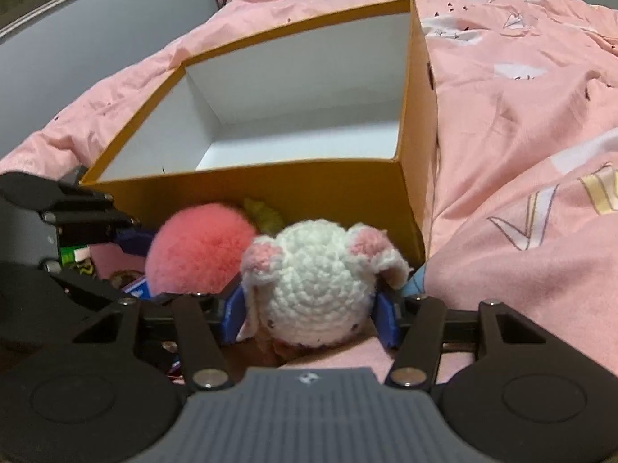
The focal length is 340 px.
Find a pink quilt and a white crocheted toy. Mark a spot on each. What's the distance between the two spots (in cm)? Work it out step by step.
Pink quilt: pixel (542, 213), depth: about 12.5 cm
White crocheted toy: pixel (316, 294), depth: about 10.9 cm
Offset across the image: about 10.4 cm
Depth offset = 12.5 - 10.9 = 1.6 cm
Total distance = sqrt(offset across the image^2 + depth offset^2) = sqrt(10.4^2 + 1.6^2) = 10.5 cm
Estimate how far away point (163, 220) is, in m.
0.26
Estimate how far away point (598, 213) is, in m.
0.11
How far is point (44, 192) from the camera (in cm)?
15.2
